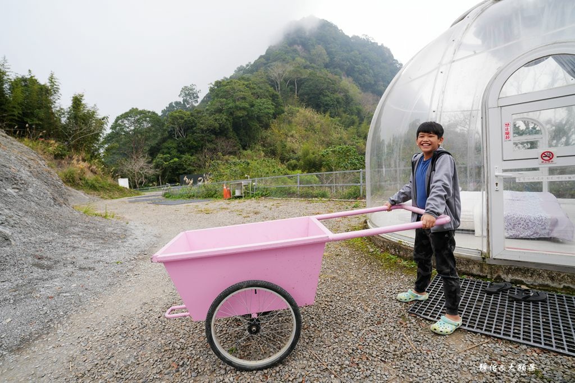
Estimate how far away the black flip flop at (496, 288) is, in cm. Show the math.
Edges: (484, 289), (512, 285)
True size ≈ 29.4 cm
Apparent size = √((512 - 484)² + (289 - 285)²) = 28 px
Focal length ≈ 280 px
Distance = focal length · true size / apparent size = 280 · 29.4 / 28 = 294.0 cm
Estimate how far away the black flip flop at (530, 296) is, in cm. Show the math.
Edges: (508, 295), (547, 297)
True size ≈ 38.0 cm
Apparent size = √((547 - 508)² + (297 - 295)²) = 39 px
Distance = focal length · true size / apparent size = 280 · 38.0 / 39 = 272.8 cm
